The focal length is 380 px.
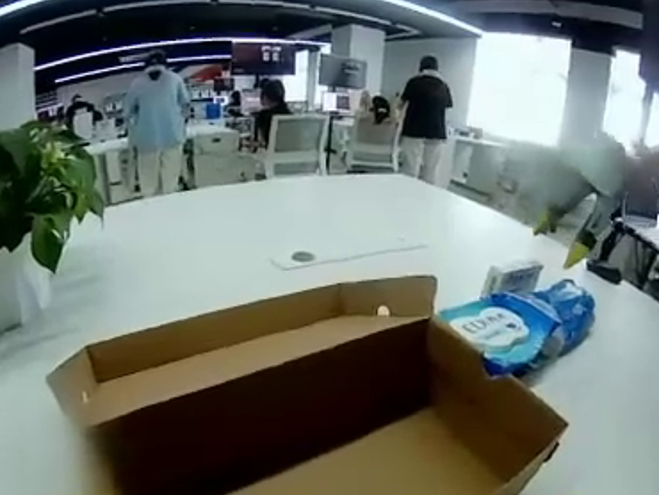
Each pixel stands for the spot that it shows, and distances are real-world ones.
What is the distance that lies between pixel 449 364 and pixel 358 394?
81mm

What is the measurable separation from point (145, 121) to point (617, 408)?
282.1 centimetres

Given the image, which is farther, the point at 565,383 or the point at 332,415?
the point at 565,383

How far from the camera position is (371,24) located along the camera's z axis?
5.410 meters

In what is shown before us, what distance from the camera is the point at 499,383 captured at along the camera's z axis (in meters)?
0.249

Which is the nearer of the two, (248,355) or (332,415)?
(332,415)

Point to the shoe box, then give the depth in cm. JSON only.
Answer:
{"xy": [312, 458], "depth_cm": 26.3}

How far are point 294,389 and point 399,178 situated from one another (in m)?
1.128

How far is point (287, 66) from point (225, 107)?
7.546 ft

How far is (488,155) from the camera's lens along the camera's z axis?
4536 millimetres

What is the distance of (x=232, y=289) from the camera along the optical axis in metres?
0.520

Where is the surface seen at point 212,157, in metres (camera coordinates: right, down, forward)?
(-0.937, -0.772, 2.939)

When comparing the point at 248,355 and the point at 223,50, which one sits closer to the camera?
the point at 248,355

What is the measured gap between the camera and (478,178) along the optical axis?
15.537ft

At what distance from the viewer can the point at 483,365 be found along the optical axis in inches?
10.37

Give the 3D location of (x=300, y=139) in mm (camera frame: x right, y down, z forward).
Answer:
(-209, -798, 2678)

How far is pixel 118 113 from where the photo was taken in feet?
16.831

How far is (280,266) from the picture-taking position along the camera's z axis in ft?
1.943
